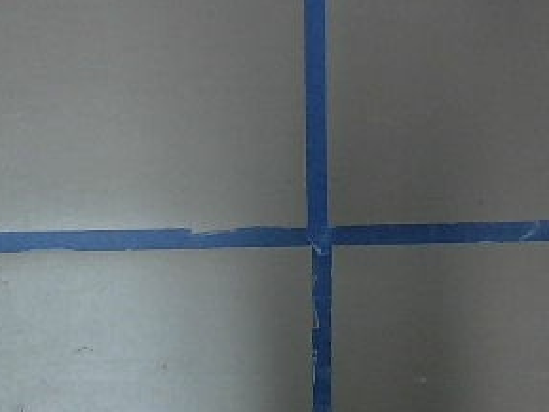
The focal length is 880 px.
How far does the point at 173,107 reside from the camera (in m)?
0.426

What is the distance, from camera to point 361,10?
0.427 meters

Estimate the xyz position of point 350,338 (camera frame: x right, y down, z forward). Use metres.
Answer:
(0.038, 0.067, 0.439)

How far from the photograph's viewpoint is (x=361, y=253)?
0.436 meters

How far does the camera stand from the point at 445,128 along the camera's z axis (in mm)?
433

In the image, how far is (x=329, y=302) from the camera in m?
0.437

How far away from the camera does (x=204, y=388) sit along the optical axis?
0.437 m

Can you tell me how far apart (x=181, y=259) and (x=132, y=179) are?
0.046 meters

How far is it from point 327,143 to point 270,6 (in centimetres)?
7.0

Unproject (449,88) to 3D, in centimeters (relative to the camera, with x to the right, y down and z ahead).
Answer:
(8.3, -5.6, 43.2)

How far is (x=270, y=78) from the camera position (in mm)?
427

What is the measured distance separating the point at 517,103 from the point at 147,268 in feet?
0.644

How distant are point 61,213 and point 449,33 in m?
0.205

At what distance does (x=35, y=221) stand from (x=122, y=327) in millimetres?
68

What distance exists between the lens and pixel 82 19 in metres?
0.421

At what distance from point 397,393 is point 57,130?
213 millimetres

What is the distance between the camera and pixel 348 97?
1.411 feet

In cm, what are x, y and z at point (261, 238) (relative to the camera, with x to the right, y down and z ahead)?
(-0.7, 1.6, 43.3)
